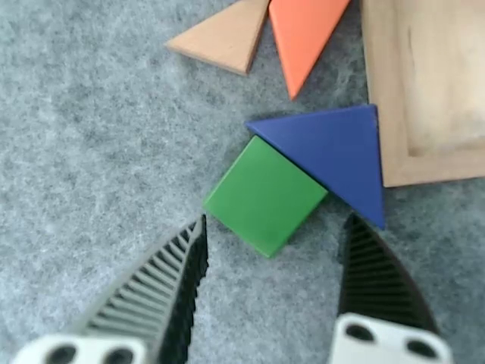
Always grabbing the leftmost remaining item in view, which of the small tan triangle at (x=223, y=41) or the blue triangle at (x=332, y=144) gets picked second?
the blue triangle
To push the small tan triangle at (x=223, y=41) toward the blue triangle at (x=332, y=144), should I put my hand on the right or left side of the small tan triangle at (x=223, y=41), as seen from the camera?
left
